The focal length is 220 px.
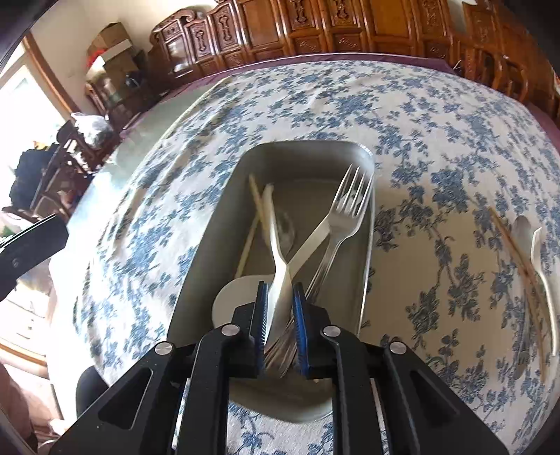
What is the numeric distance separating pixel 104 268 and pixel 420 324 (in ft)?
1.37

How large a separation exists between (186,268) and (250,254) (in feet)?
0.26

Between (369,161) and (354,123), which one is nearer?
(369,161)

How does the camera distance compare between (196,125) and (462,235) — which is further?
(196,125)

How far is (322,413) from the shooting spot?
3.45 inches

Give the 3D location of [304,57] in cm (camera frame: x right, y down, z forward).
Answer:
(13.2, -90.5, 81.2)

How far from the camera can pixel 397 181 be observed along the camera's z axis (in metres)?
0.20

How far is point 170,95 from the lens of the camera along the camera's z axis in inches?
46.25

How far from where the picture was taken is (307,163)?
204mm

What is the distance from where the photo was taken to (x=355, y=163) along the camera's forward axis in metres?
0.18

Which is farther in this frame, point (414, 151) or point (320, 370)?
point (414, 151)

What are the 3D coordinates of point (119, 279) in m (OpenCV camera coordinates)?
(-0.227, 0.062, 0.242)

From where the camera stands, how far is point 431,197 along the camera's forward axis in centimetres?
17.8

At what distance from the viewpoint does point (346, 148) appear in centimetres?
17.2

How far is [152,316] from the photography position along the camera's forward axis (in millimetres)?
199

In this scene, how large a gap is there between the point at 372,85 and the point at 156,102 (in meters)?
1.58

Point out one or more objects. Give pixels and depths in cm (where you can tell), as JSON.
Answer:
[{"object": "white spoon", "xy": [276, 252]}, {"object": "white utensil", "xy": [542, 273]}, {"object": "tray", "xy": [212, 225], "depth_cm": 16.7}]

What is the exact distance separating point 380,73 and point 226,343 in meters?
0.54
